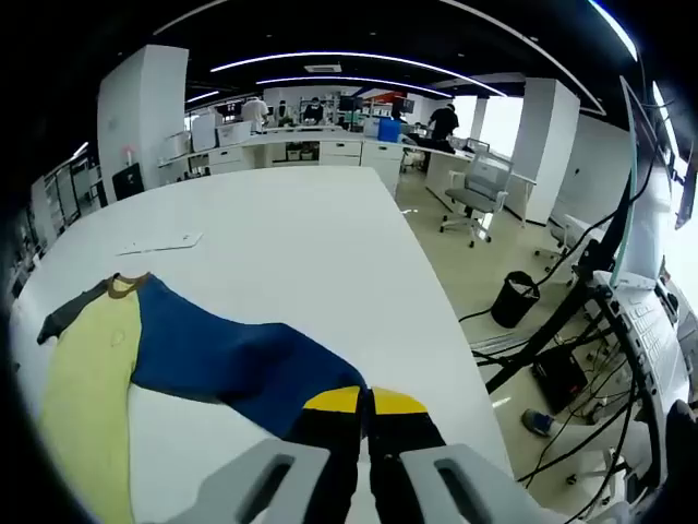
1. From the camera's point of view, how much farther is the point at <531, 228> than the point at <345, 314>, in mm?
around 2525 mm
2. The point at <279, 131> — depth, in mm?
around 3673 mm
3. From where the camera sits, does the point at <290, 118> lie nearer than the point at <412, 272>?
no
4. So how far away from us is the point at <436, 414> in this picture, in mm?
around 195 mm
